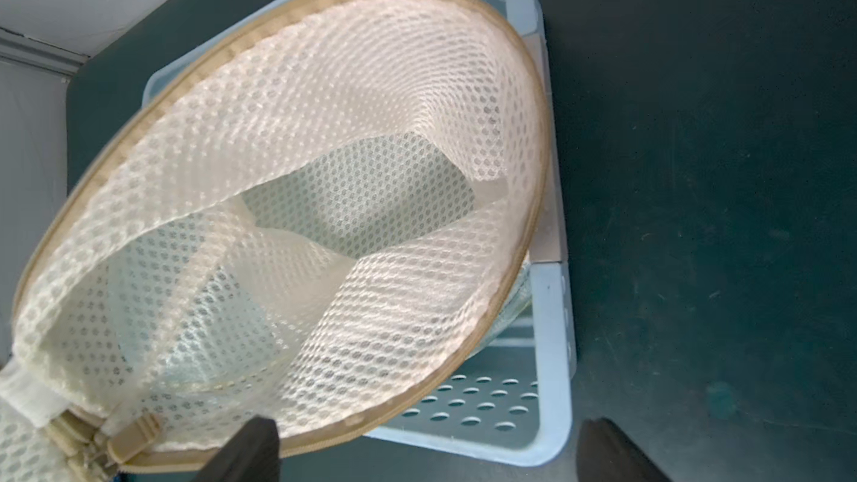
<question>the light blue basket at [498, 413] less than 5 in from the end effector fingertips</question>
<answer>yes</answer>
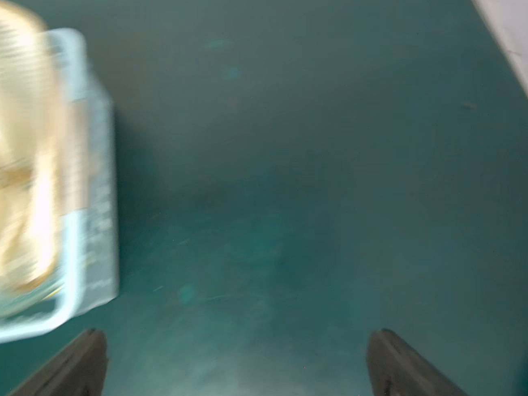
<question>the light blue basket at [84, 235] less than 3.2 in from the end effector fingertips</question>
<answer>no</answer>
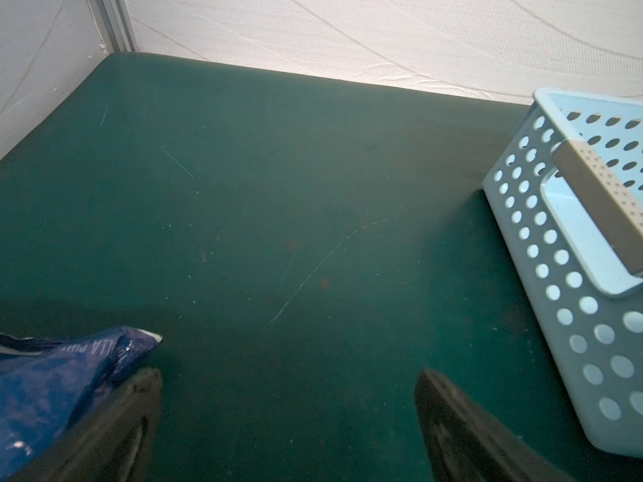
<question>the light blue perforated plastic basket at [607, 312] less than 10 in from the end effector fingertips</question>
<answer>yes</answer>
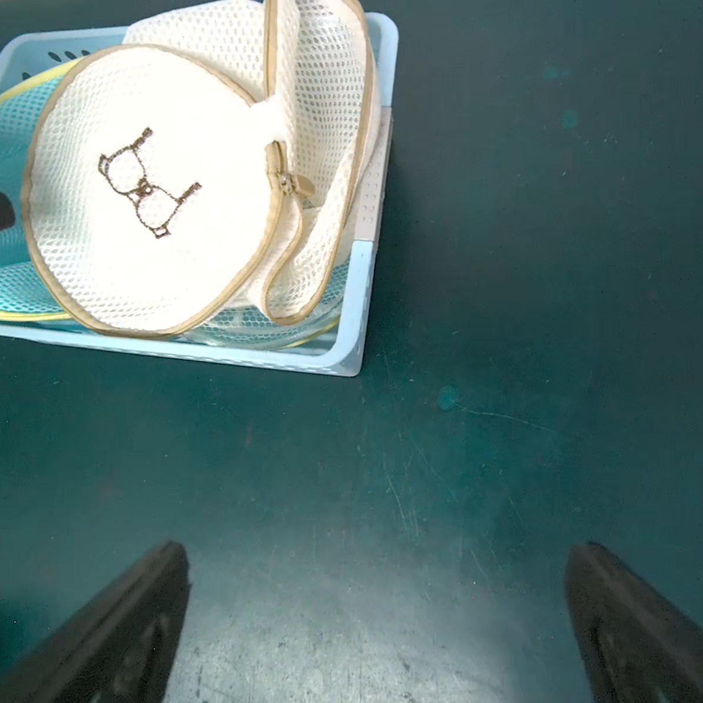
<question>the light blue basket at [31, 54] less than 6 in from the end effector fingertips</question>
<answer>no</answer>
